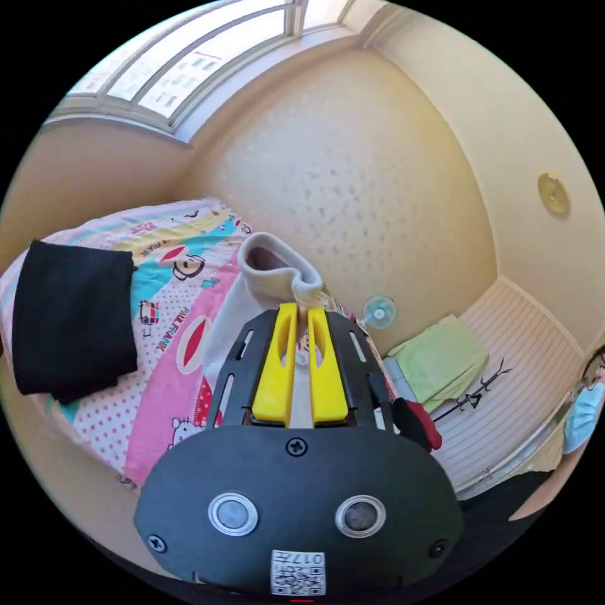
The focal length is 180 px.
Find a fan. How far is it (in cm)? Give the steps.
Position in the image: (379, 312)
Endpoints: (362, 309), (396, 316)
Span in pixels = √((396 - 362)² + (316 - 309)²) = 35 px
Physical span ≈ 43.7 cm
Depth = focal length · physical span / span in pixels = 180 · 43.7 / 35 = 224.7 cm
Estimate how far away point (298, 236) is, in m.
1.91
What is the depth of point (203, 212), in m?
1.21
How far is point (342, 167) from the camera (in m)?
1.50
